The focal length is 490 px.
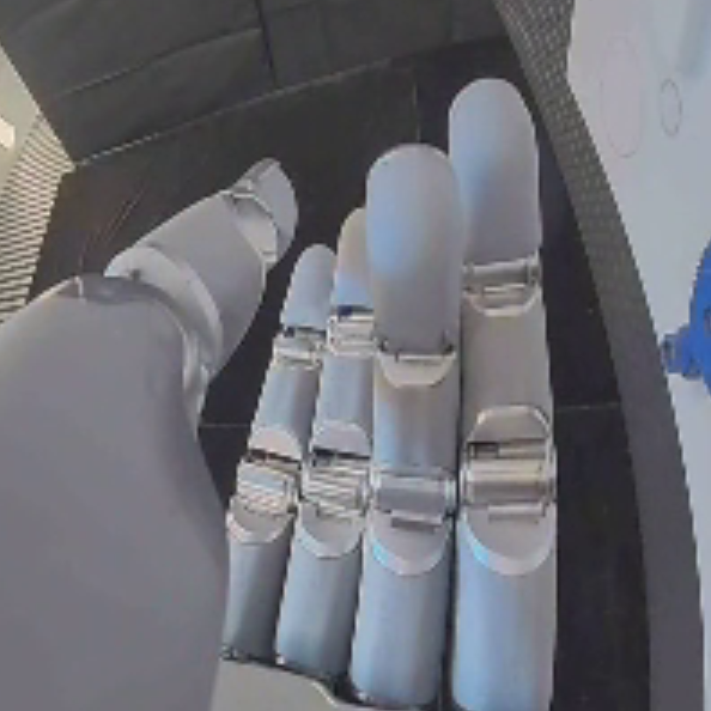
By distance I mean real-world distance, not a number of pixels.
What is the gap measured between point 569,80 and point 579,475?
0.56 meters

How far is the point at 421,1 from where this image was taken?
1.00 metres

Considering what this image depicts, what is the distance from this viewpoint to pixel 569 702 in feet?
2.23

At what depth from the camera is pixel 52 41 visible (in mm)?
941

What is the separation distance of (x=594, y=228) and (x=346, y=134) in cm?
73.5

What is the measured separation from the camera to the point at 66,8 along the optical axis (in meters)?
0.90

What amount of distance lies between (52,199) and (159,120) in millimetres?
345

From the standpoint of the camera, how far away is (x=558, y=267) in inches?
35.71

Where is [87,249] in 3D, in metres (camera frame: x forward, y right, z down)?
(1.006, -0.612, -0.209)

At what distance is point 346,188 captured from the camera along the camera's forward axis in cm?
96.4

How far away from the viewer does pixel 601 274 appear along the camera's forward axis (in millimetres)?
379

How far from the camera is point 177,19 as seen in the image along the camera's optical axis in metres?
0.97

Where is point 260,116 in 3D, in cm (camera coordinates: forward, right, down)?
(109.3, -20.3, -45.3)

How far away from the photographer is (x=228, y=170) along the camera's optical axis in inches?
40.60

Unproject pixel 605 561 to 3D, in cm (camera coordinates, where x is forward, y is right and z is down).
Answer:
(73.6, 41.2, 24.8)
